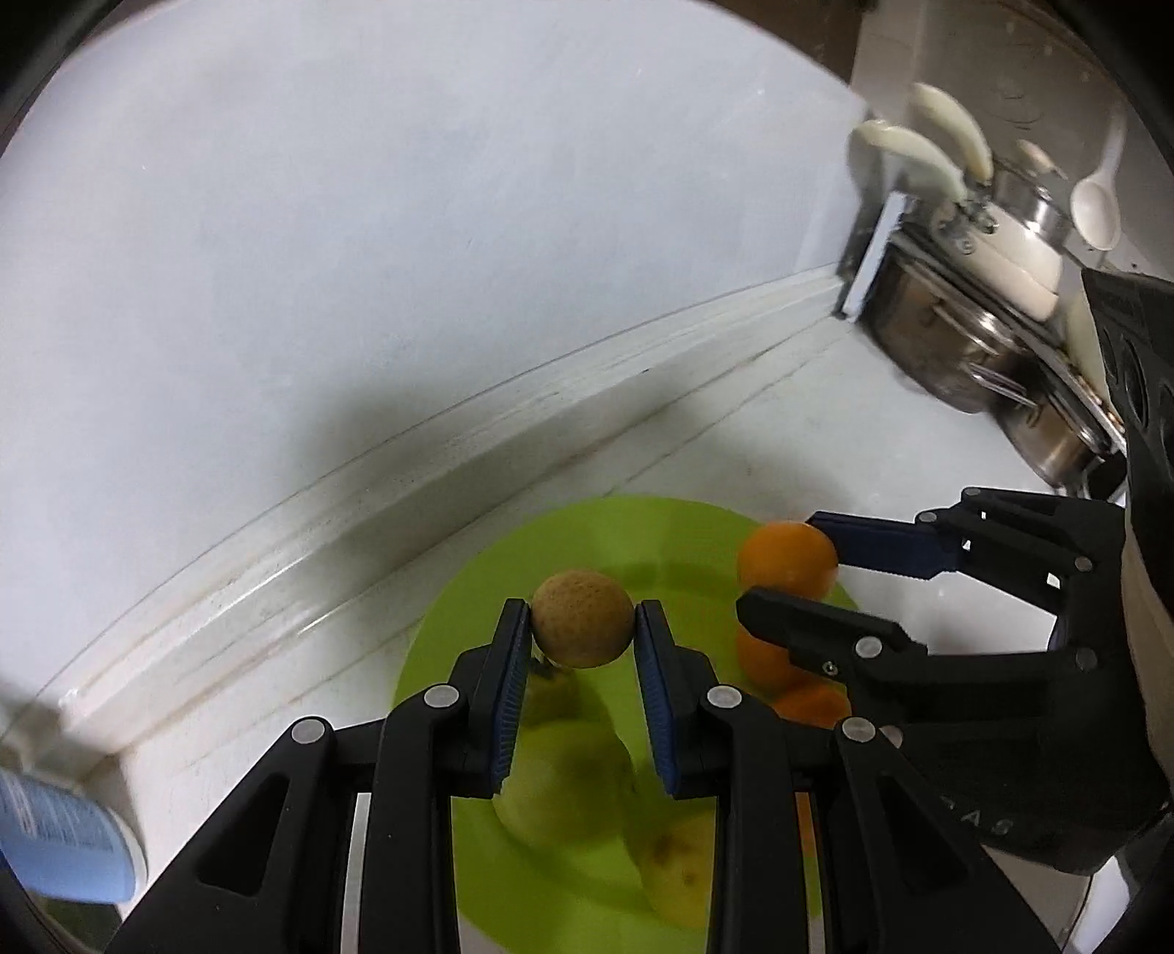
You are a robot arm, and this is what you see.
Given a maximum jaw aperture of 60 mm, is the small round brown fruit located at (582, 621) too wide to be grasped between the jaws?
No

Does moving the green plate located at (470, 624) to where the small round brown fruit located at (582, 621) is mean moving it farther from the camera or closer to the camera?
Closer

